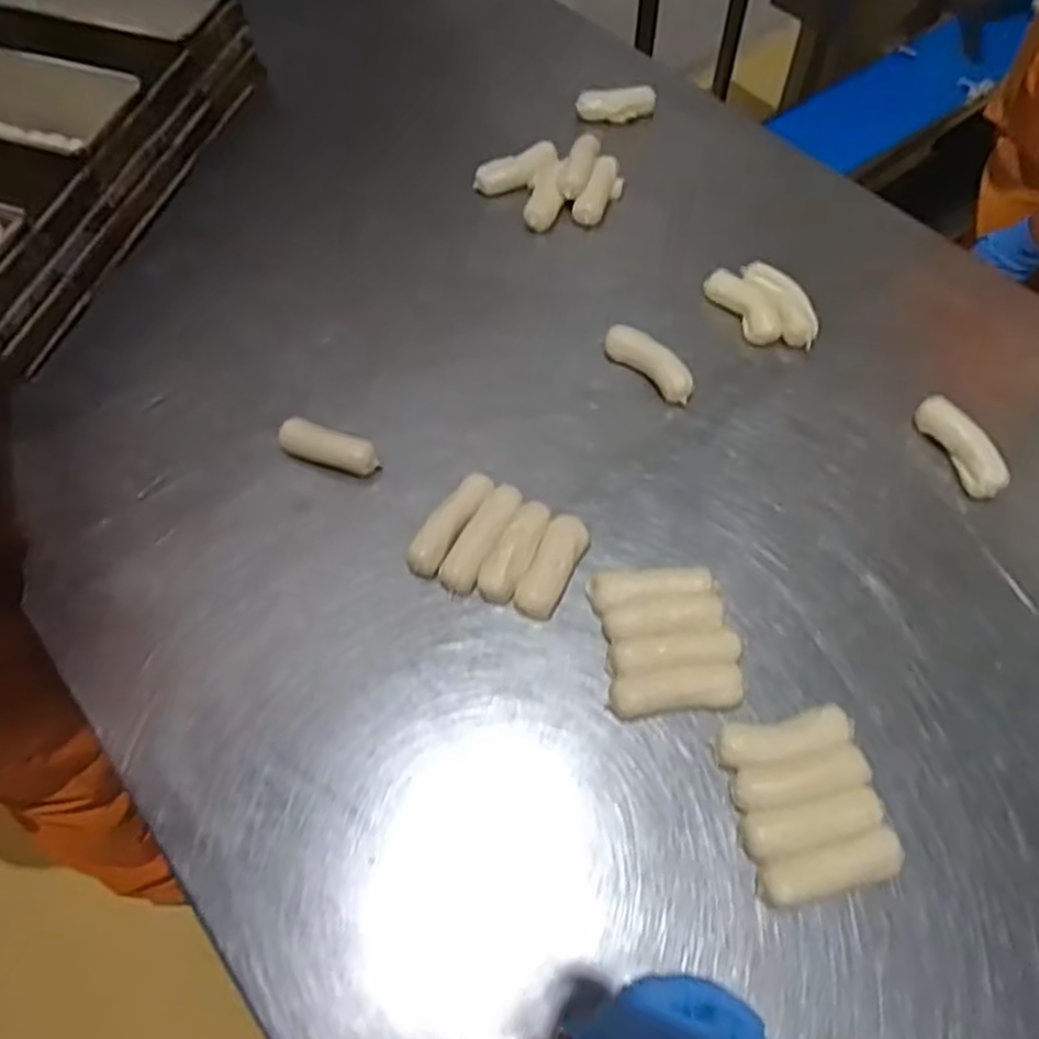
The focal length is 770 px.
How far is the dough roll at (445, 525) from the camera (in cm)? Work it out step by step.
Opposite edges: (480, 473), (413, 573)
True size ≈ 11.3 cm
Size in pixels = √((480 - 413)² + (573 - 473)²) = 120 px
Distance = focal length × true size / size in pixels = 770 × 11.3 / 120 = 72.5 cm
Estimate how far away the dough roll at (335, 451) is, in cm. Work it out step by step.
Opposite edges: (278, 431), (380, 465)
True size ≈ 10.8 cm
Size in pixels = √((380 - 278)² + (465 - 431)²) = 108 px
Distance = focal length × true size / size in pixels = 770 × 10.8 / 108 = 77.0 cm
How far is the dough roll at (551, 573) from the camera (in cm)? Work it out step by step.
Opposite edges: (577, 517), (527, 616)
True size ≈ 10.2 cm
Size in pixels = √((577 - 527)² + (616 - 517)²) = 111 px
Distance = focal length × true size / size in pixels = 770 × 10.2 / 111 = 70.8 cm
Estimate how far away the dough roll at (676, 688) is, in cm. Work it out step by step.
Opposite edges: (608, 699), (743, 685)
True size ≈ 11.4 cm
Size in pixels = √((743 - 608)² + (699 - 685)²) = 136 px
Distance = focal length × true size / size in pixels = 770 × 11.4 / 136 = 64.5 cm
